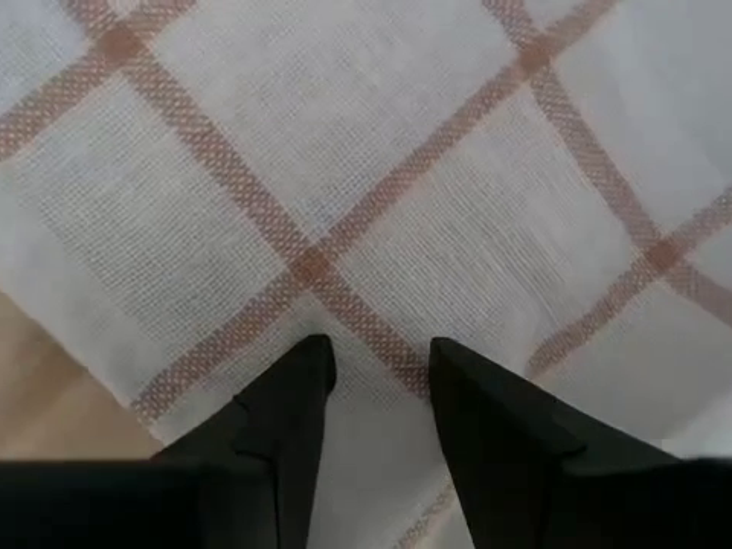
Is the camera more than 0.2 m away from pixel [324, 287]? (yes/no) No.
What distance separates pixel [151, 401] from pixel [115, 217] (m)? Just the number. 0.039
I'm trying to tell which is farther from the camera, pixel [674, 420] or pixel [115, 217]. pixel [674, 420]
is pixel [151, 401] more distant from the lens than pixel [206, 470]
(yes/no) Yes.
Let me know whether pixel [554, 44] is farther from the camera than 0.2 m. (yes/no) No.
Let me know the depth of pixel [95, 64]. (Unit: m) Just the number. 0.094
What distance is there between pixel [95, 64] and pixel [206, 470] (m)? Just the number. 0.091
how far apart pixel [554, 44] and pixel [324, 287]
(Unit: m) Just the number. 0.075
